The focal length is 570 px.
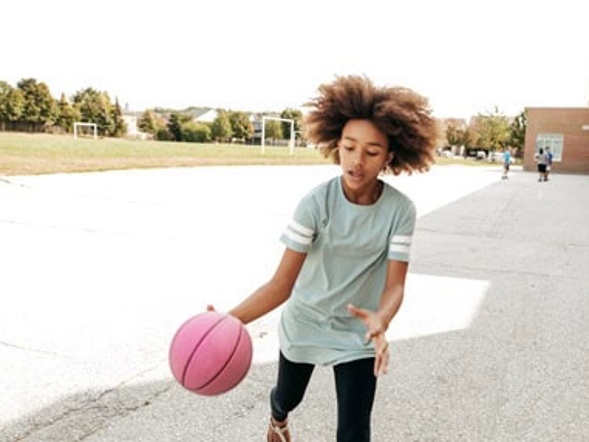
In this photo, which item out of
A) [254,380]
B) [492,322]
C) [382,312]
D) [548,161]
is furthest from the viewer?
[548,161]

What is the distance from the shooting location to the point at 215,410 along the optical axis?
10.1 ft

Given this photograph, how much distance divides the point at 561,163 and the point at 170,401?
45.4 m

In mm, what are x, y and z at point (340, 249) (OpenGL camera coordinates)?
(183, -110, -2214)

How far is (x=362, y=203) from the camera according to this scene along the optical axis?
2.24m

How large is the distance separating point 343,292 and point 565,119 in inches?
1809

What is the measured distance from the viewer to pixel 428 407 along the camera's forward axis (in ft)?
10.1

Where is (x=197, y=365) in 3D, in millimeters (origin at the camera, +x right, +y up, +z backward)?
(-364, -550, -2248)

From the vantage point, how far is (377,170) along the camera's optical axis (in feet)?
7.38

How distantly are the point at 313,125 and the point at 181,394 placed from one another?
171 cm

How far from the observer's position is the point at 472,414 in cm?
299

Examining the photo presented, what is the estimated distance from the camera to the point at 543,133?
43.9m

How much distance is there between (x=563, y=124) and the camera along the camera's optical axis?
42.5 meters

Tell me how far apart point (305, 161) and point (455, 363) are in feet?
122

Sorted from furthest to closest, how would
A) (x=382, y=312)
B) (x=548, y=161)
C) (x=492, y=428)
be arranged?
(x=548, y=161), (x=492, y=428), (x=382, y=312)

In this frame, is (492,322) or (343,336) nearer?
(343,336)

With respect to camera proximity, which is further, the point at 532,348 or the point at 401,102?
the point at 532,348

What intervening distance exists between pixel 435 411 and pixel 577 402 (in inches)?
33.6

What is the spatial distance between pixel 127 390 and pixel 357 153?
2.02 meters

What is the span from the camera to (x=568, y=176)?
3578cm

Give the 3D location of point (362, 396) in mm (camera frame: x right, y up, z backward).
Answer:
(246, -625, -2041)

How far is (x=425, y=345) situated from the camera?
4059mm
